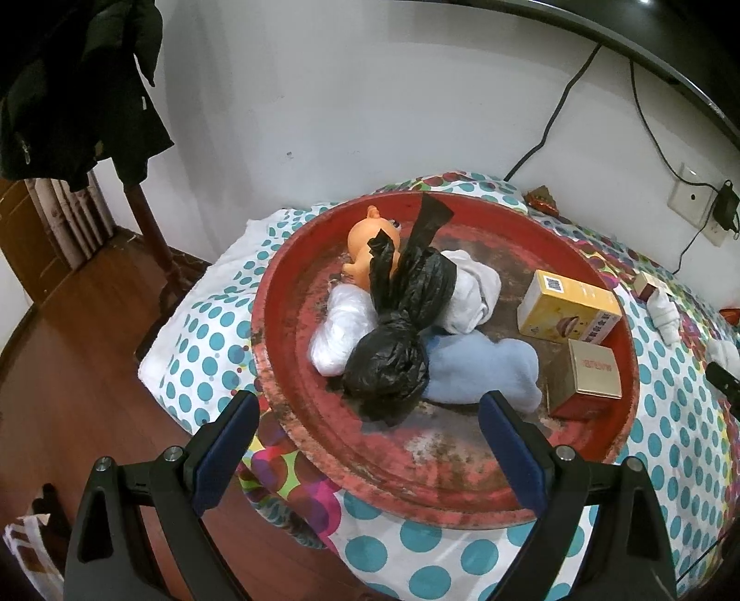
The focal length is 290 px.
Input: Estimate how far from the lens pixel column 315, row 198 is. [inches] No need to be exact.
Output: Its depth is about 24 in.
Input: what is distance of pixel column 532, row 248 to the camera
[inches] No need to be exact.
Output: Depth: 11 in.
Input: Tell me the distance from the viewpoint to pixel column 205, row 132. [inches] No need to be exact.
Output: Close to 23 in.
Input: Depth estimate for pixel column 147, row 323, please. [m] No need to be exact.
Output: I'd estimate 0.98 m.
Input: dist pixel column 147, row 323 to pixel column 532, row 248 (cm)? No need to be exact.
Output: I'd say 135 cm.
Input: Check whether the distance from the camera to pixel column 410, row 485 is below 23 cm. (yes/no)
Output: Yes.
